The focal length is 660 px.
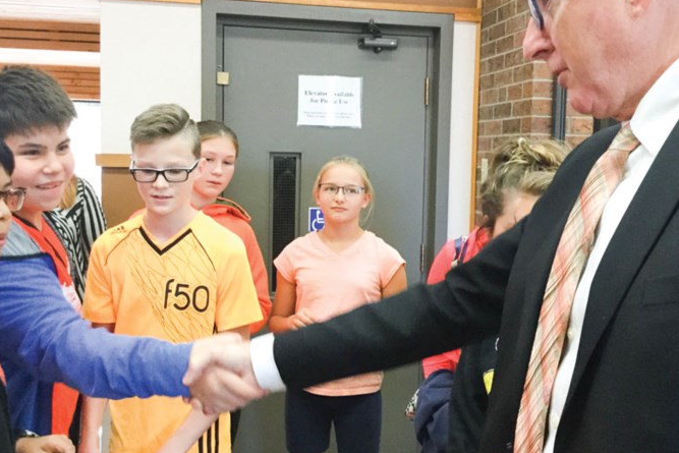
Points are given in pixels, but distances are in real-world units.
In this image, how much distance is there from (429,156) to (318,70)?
0.76 metres

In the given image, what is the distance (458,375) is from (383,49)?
7.37 feet

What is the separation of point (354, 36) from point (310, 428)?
200 centimetres

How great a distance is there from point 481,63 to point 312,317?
1787mm

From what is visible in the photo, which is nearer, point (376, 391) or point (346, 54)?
point (376, 391)

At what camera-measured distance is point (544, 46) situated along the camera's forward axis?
112 centimetres

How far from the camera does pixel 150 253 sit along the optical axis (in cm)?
132

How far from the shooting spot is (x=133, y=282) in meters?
1.28

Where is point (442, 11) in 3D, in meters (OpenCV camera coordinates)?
(0.55, -1.15, 3.46)

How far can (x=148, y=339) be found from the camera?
1.16 meters

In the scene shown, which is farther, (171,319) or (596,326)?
(171,319)

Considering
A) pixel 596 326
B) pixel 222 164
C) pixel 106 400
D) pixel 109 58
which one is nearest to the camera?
pixel 596 326

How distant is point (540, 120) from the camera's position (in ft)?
9.87

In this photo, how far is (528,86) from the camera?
9.91 ft

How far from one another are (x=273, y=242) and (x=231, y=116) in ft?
2.25

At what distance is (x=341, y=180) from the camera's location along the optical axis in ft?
8.75

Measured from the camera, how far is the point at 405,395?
11.7 feet

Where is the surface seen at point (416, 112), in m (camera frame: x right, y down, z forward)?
(0.42, -0.62, 3.57)

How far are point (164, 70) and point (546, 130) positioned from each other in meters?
1.85

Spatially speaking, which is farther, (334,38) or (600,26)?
(334,38)

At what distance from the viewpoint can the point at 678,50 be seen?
0.99m

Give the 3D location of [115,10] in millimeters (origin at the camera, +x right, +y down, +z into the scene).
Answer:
(-1062, -1026, 3150)

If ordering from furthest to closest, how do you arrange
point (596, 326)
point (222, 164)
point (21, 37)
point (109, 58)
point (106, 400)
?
point (21, 37)
point (109, 58)
point (222, 164)
point (106, 400)
point (596, 326)
